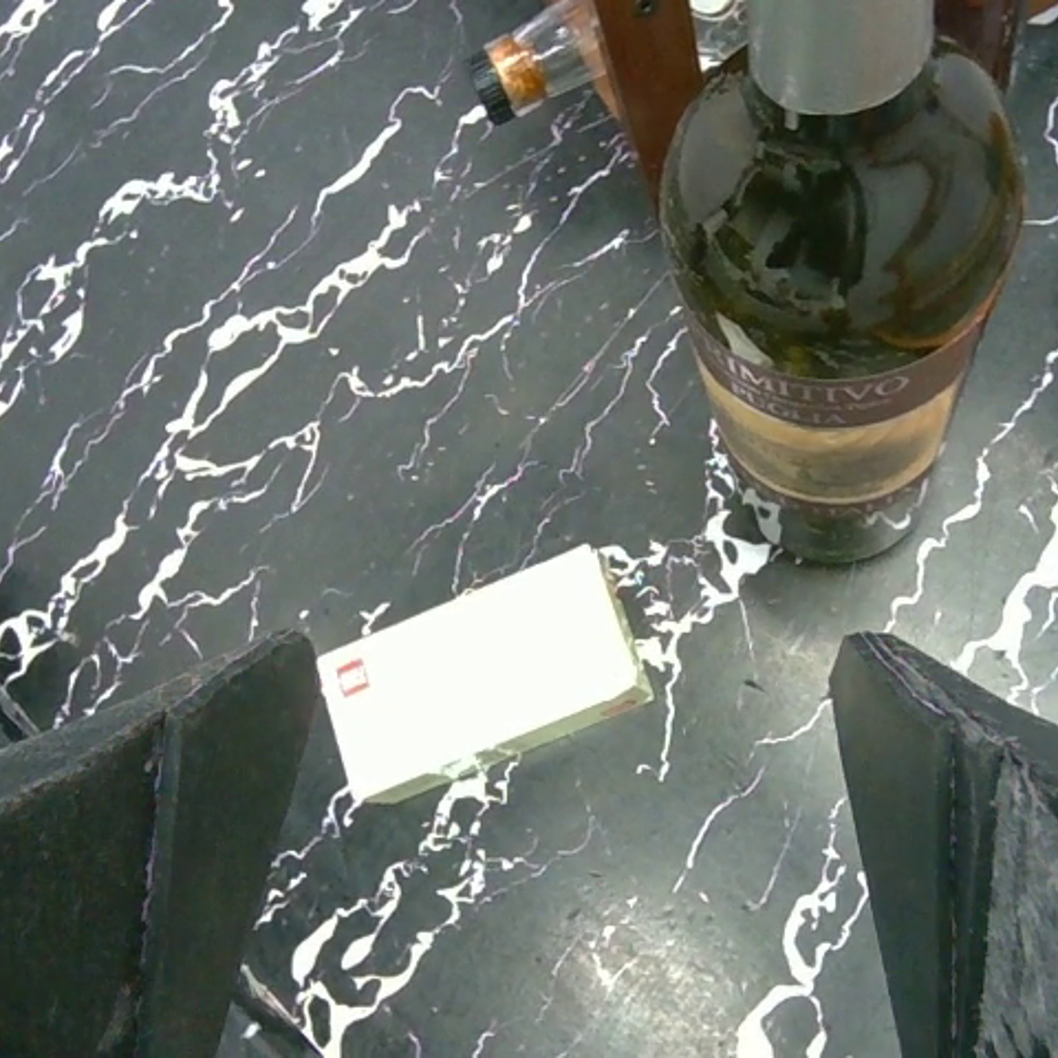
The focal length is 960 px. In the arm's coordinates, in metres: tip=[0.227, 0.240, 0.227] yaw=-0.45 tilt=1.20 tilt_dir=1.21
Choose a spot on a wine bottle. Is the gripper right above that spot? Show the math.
Wine bottle: pixel (840, 177)
Where the gripper would land: (730, 762)
Offset right in the image ~ 0.047 m
Offset up in the image ~ 0.080 m
Image right, in the arm's axes = (cos(yaw), sin(yaw)) = (cos(-0.45), sin(-0.45)) = (0.900, -0.435)
Image up, in the arm's axes = (-sin(yaw), cos(yaw)) = (0.435, 0.900)
Move = offset right * image right + offset up * image up = 0.047 * (0.900, -0.435) + 0.080 * (0.435, 0.900) = (0.077, 0.052) m
Goal = tip + move = (0.227, 0.240) + (0.077, 0.052) = (0.304, 0.292) m
Length of the move = sqrt(0.077**2 + 0.052**2) = 0.093 m
Lined up (within 0.02 m)? 0.093 >= 0.02, so no
